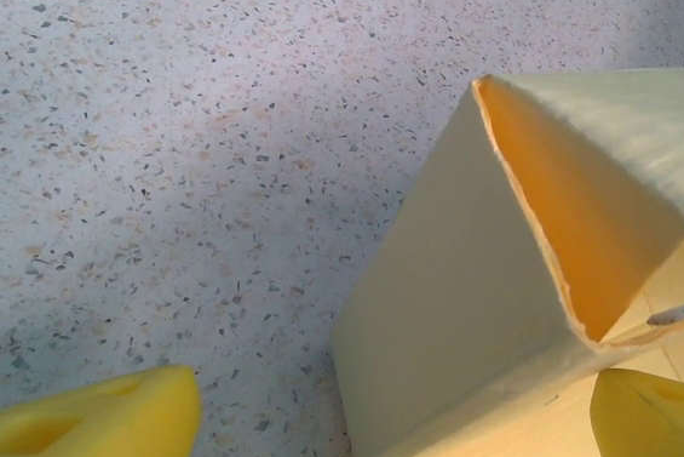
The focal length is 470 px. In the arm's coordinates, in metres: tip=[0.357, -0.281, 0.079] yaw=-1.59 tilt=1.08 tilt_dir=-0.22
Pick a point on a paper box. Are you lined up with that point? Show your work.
Paper box: at (579, 206)
Where the gripper would land if lowered straight down: (319, 437)
Gap right in the image ≈ 0.007 m
Gap up in the image ≈ 0.014 m
Image right, in the arm's axes = (cos(yaw), sin(yaw)) = (cos(-1.59), sin(-1.59)) = (-0.019, -1.000)
Image up, in the arm's axes = (-sin(yaw), cos(yaw)) = (1.000, -0.019)
Move = gap right × image right + gap up × image up = 0.007 × (-0.019, -1.000) + 0.014 × (1.000, -0.019) = (0.014, -0.007) m
New position = tip + move = (0.357, -0.281) + (0.014, -0.007) = (0.371, -0.288) m
Distance to move = √(0.014² + (-0.007)²) = 0.016 m
Lined up (within 0.02 m)? 0.016 < 0.02, so yes
